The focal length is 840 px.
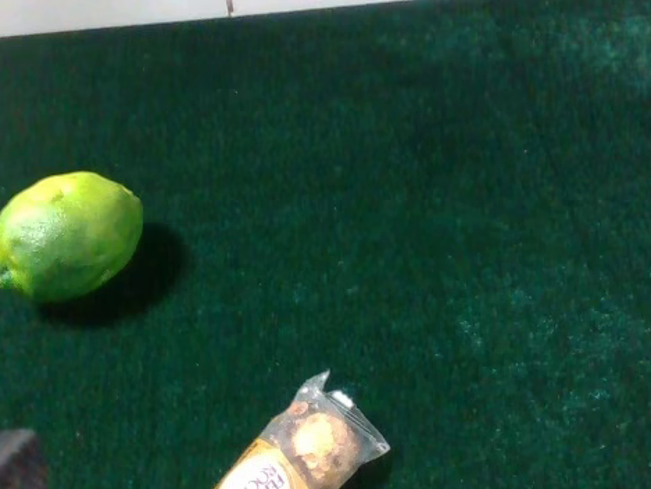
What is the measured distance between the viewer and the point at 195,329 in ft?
1.514

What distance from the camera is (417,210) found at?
51.3 cm

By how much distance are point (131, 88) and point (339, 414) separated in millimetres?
320

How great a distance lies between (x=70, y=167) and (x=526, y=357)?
31.2 centimetres

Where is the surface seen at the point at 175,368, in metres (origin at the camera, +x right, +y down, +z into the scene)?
(-0.079, 0.065, 0.445)

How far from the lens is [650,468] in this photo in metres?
0.394

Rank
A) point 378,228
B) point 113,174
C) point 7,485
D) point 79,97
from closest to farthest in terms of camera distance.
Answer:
point 7,485 < point 378,228 < point 113,174 < point 79,97

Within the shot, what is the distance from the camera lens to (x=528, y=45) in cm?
61.8

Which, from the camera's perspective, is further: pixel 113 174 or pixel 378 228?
pixel 113 174

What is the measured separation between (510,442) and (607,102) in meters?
0.273

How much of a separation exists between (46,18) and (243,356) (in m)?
0.352

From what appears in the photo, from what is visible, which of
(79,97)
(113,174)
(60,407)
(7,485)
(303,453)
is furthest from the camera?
(79,97)

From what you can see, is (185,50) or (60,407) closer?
(60,407)

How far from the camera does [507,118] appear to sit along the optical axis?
566mm

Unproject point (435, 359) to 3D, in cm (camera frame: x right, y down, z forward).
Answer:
(5.8, 6.0, 44.0)

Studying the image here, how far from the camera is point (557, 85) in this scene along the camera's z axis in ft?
1.922

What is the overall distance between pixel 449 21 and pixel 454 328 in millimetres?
286

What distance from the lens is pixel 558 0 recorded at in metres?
0.653

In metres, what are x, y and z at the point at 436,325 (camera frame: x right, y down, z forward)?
(0.060, 0.044, 0.455)

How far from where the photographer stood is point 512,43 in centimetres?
62.0

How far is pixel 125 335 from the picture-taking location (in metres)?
0.462

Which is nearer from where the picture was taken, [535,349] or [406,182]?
[535,349]

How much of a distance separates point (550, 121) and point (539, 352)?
0.615 feet
